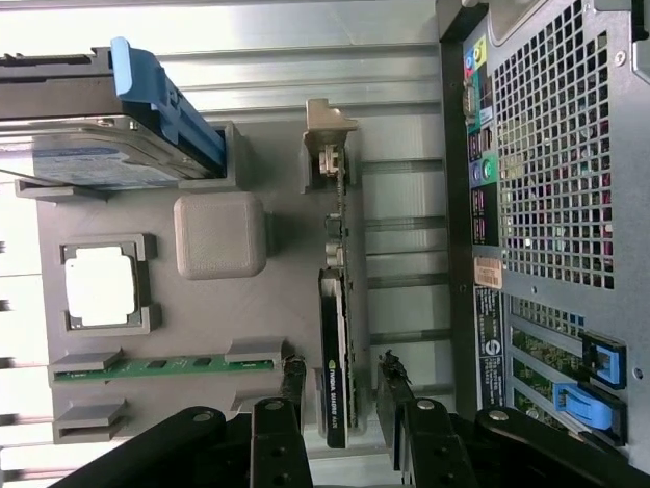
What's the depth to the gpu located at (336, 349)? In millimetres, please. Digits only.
204
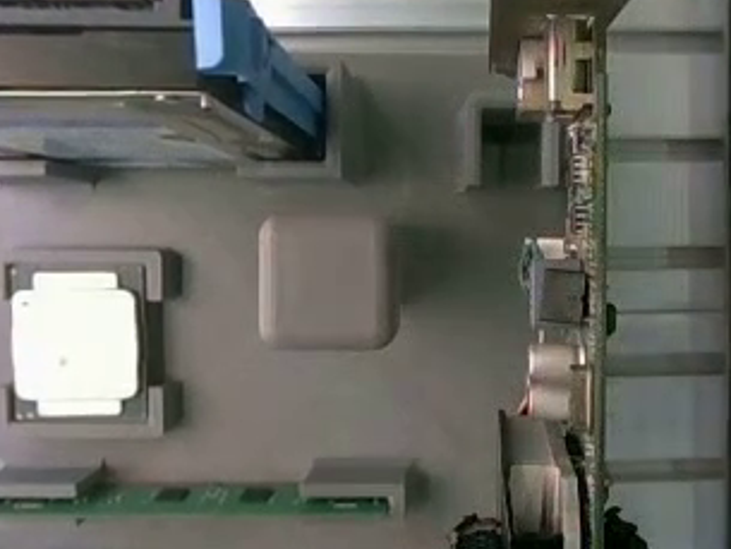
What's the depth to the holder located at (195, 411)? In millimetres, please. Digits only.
351
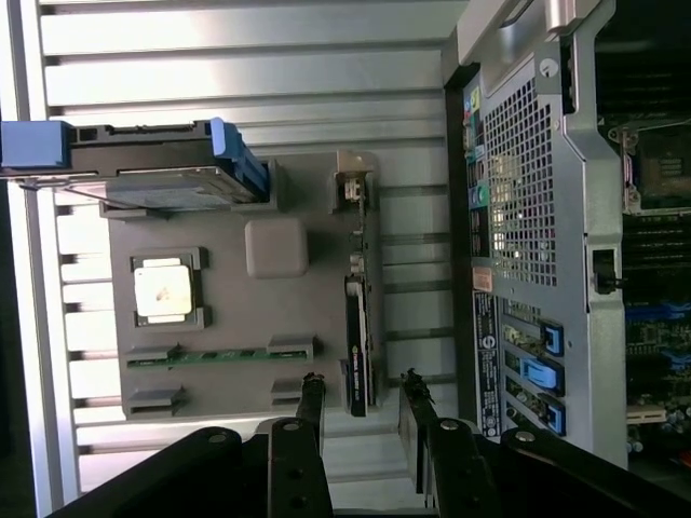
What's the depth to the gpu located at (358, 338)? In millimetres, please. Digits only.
272
